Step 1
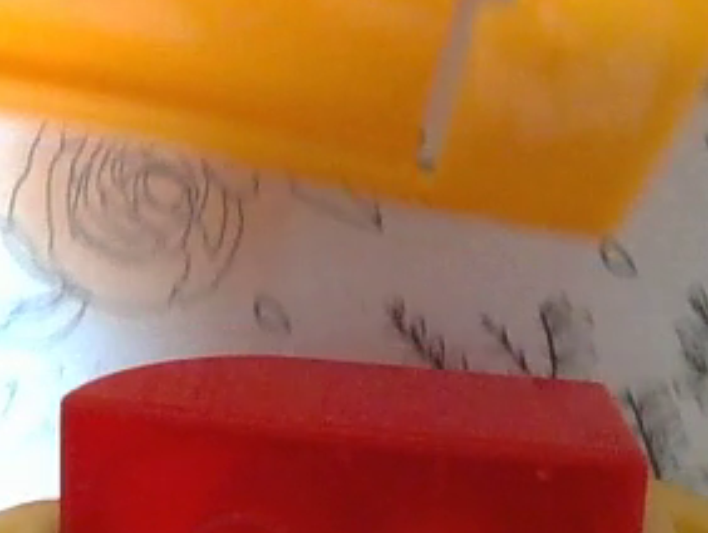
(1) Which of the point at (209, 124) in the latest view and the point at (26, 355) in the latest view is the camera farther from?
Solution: point at (26, 355) in the latest view
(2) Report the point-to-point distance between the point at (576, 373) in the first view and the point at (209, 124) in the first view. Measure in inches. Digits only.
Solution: 2.1
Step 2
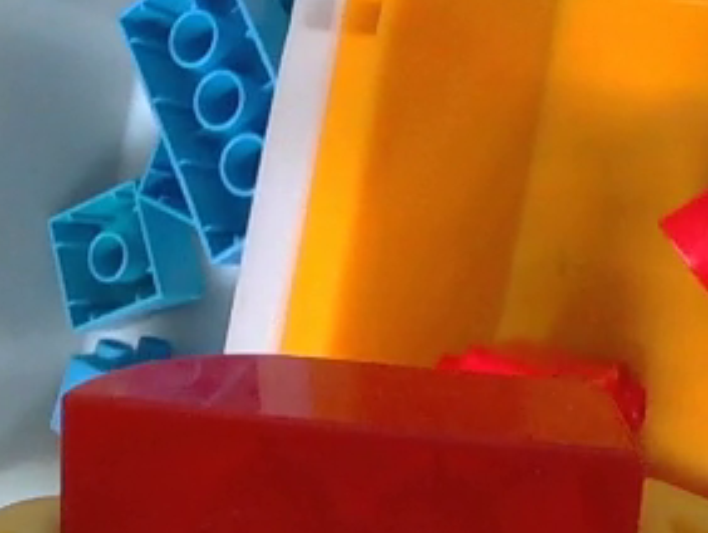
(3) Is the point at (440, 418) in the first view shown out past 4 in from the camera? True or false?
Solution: False
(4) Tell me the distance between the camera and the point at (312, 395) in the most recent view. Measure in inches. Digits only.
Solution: 3.3
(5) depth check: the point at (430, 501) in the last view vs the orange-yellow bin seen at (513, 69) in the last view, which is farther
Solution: orange-yellow bin seen at (513, 69) in the last view
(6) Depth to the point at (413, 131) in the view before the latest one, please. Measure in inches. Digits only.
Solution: 2.7
